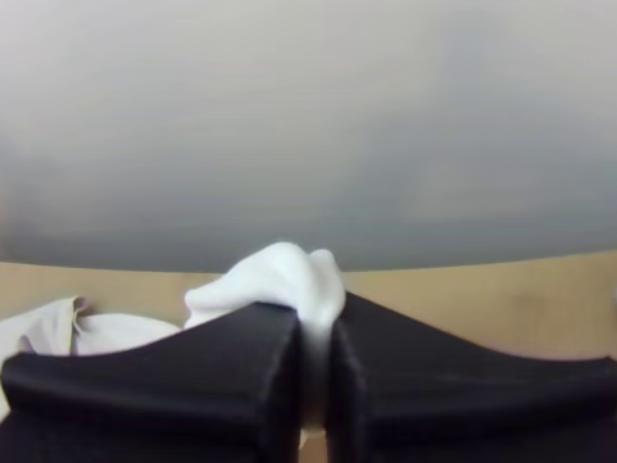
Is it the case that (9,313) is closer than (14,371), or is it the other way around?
(14,371)

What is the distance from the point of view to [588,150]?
37.8 cm

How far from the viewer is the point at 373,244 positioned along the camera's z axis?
0.54 m

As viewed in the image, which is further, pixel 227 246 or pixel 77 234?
pixel 77 234

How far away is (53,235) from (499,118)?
0.75 meters

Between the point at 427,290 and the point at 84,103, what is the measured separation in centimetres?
43.6

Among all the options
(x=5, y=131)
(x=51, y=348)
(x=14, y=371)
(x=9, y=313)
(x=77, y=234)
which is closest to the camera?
(x=14, y=371)

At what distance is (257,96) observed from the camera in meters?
0.42

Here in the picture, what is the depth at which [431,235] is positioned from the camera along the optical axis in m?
0.51

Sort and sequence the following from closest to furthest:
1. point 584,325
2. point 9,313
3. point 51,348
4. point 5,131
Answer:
point 584,325 → point 51,348 → point 9,313 → point 5,131

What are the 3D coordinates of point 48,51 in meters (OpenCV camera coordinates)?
(-0.306, -0.199, 0.416)

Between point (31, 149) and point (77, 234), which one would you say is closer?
point (31, 149)

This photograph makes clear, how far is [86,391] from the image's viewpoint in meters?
0.04

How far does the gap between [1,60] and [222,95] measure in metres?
0.32

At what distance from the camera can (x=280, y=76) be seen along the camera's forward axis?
0.39 metres

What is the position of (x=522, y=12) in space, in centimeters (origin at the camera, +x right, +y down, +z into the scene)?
(17.6, -17.5, 29.6)

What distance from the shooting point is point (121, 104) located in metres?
0.46

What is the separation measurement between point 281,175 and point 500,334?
0.29m

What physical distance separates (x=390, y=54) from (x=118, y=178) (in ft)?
1.30

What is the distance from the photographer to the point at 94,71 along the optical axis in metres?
0.43

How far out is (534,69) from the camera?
0.33m

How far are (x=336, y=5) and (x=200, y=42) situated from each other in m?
0.14

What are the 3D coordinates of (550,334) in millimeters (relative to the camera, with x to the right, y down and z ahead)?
(180, 82, 289)
